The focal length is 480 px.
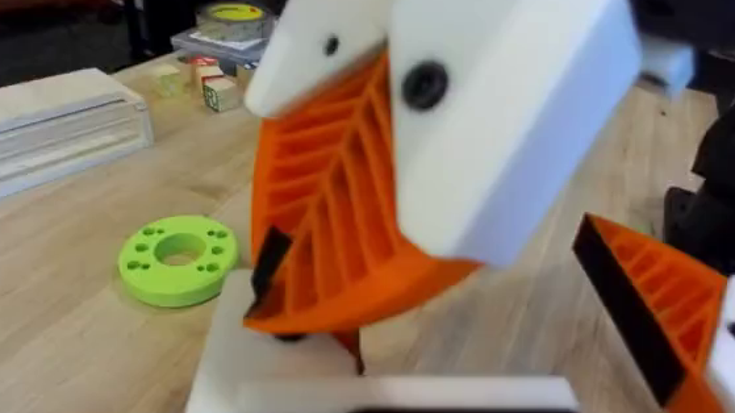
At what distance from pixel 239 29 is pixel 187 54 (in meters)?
0.087

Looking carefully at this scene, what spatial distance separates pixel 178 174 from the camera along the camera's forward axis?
47.9 cm

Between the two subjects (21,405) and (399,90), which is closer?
(399,90)

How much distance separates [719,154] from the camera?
373mm

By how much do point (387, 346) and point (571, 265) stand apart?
0.646ft

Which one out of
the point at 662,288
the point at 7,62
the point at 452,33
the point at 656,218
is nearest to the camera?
the point at 452,33

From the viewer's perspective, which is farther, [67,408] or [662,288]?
[67,408]

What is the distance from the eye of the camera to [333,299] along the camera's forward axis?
4.88 inches

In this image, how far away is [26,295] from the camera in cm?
34.1

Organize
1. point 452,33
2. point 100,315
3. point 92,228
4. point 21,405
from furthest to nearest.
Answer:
point 92,228 → point 100,315 → point 21,405 → point 452,33

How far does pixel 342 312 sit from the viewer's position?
121 mm

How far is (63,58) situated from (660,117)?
10.257 feet

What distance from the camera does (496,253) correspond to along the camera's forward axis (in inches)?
4.53

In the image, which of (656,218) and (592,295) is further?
(656,218)

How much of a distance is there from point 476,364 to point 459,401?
10.90 inches

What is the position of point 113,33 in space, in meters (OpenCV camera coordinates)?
(-1.694, -1.154, 3.164)

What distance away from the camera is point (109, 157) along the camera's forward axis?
48.4 centimetres

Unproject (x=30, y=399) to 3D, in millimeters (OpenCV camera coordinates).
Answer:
(-203, 116, 282)

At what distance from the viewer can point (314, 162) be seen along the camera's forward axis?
153 millimetres

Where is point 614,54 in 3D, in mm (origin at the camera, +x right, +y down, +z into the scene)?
(51, -31, 100)

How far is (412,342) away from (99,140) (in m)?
0.380

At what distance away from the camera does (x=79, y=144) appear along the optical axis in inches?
18.78

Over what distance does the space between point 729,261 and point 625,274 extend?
36.3cm
